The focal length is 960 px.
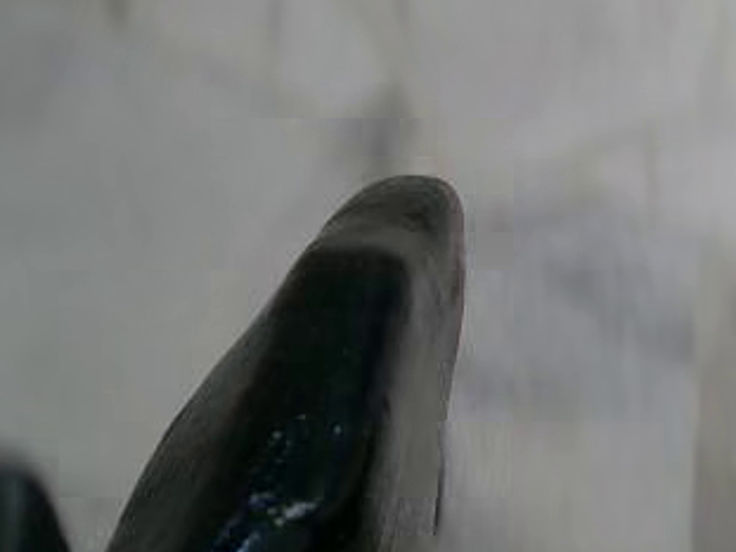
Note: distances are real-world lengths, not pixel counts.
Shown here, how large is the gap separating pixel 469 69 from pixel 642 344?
23.9 centimetres

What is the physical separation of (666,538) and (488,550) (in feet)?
0.404

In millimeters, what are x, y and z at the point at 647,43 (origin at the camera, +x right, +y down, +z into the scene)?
(206, -173, 688)

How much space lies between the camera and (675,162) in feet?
2.183

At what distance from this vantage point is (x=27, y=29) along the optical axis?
906 millimetres

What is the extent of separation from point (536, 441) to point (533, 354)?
2.42 inches

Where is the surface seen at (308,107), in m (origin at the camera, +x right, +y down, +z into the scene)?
(-0.045, -0.129, 0.741)

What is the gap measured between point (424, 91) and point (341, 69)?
0.222 ft

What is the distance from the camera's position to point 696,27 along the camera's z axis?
0.683m

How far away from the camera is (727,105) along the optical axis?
2.158 feet

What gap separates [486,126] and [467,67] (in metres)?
0.048

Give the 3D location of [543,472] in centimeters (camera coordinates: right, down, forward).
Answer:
(12.3, 13.8, 67.5)

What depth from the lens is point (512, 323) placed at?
687 millimetres

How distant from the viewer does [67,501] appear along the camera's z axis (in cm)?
81.5

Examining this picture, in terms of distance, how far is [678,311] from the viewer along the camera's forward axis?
0.668 meters

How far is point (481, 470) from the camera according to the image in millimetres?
682

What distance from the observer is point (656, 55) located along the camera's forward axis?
686 mm

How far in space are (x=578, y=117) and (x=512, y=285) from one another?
0.134 meters
